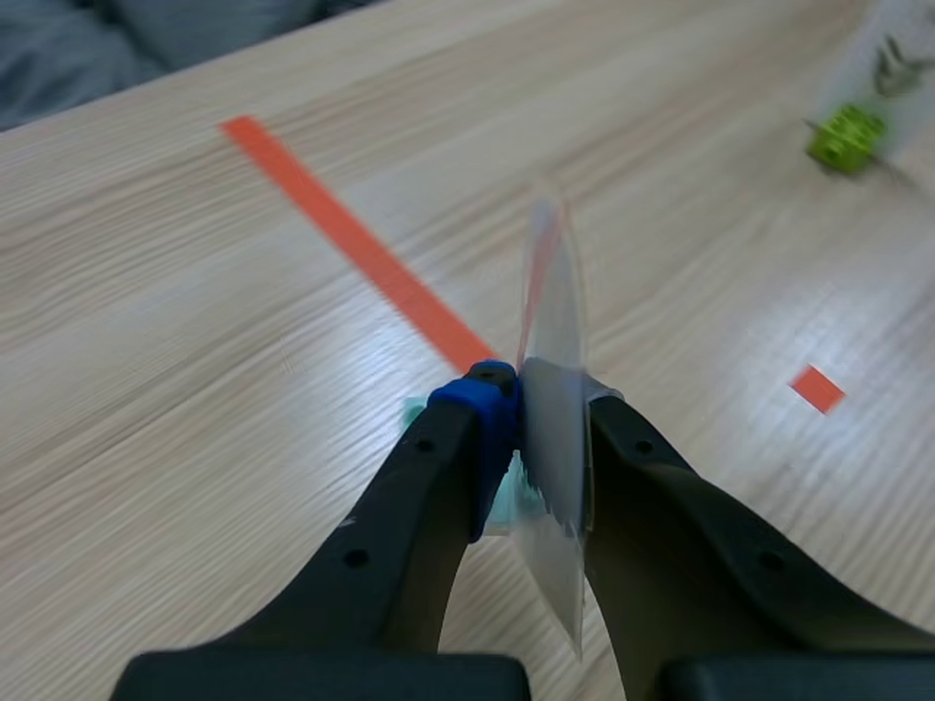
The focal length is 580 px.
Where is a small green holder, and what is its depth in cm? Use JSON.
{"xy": [848, 139], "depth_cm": 33.5}
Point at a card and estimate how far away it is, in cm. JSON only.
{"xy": [555, 438], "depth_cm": 10.6}
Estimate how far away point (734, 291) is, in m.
0.29
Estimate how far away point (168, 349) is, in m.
0.25
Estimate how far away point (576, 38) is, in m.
0.40
